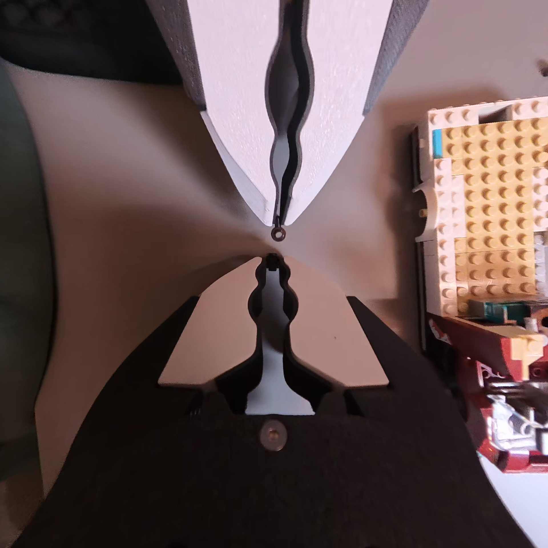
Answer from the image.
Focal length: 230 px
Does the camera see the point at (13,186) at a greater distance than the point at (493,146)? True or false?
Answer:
true
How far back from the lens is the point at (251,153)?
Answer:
Roughly 0.091m.
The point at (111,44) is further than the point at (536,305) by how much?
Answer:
That's about 0.034m.
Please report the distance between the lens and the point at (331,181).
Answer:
The camera is 0.142m from the point at (331,181).
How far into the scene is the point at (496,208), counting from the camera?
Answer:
Around 0.118m.
